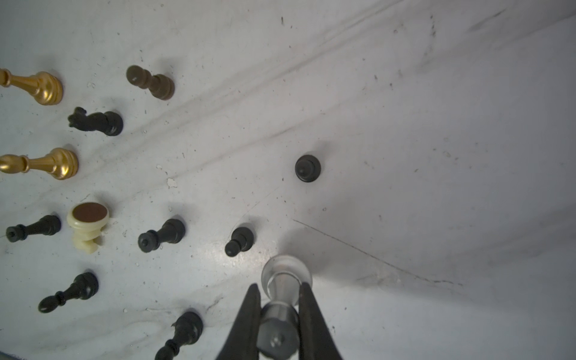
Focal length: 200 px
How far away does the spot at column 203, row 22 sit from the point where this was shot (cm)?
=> Estimated at 13.7 cm.
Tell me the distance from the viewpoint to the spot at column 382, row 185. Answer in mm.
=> It's 118 mm away.
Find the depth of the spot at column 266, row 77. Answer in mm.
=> Close to 130 mm.
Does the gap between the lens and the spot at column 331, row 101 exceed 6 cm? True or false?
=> true
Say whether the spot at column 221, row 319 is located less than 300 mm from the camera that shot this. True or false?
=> true
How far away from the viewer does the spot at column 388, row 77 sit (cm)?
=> Depth: 11.4 cm.
